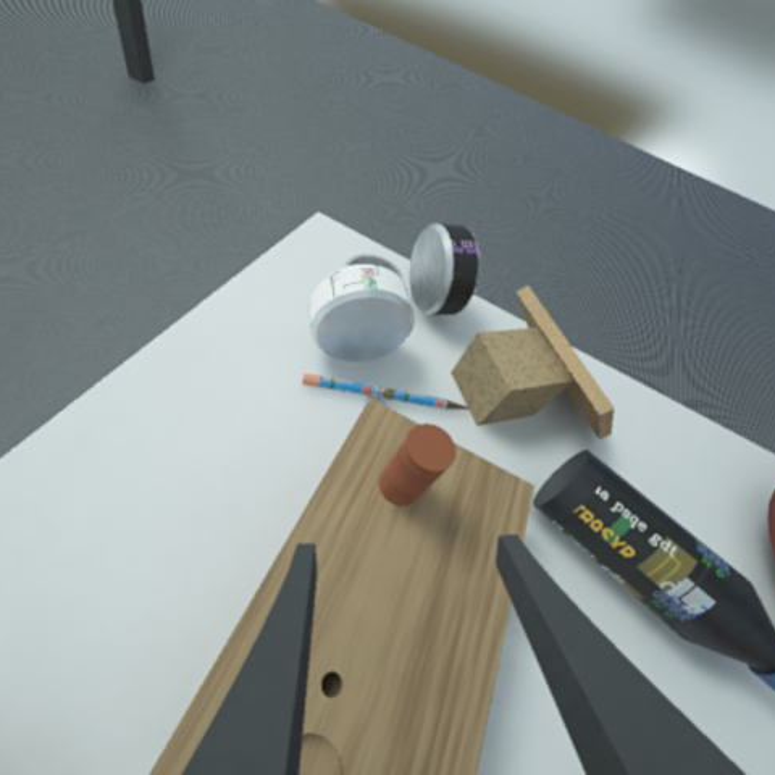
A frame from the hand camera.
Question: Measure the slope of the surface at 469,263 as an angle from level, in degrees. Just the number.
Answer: 41

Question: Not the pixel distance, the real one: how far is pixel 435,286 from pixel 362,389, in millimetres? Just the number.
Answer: 124

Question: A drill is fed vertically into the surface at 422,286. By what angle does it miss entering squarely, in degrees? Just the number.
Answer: 90

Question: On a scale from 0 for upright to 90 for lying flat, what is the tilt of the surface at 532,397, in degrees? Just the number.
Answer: 0

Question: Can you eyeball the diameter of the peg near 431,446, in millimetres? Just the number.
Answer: 26

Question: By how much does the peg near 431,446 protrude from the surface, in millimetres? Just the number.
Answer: 54

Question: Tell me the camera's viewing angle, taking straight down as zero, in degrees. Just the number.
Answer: 38

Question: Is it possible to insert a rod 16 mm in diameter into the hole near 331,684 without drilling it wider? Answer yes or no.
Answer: No

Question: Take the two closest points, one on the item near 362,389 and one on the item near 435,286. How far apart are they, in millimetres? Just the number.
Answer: 86

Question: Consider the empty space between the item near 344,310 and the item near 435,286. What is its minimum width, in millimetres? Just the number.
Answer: 38

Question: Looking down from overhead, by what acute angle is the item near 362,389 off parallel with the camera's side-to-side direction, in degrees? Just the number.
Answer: 1

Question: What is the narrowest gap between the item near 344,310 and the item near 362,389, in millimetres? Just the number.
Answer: 20

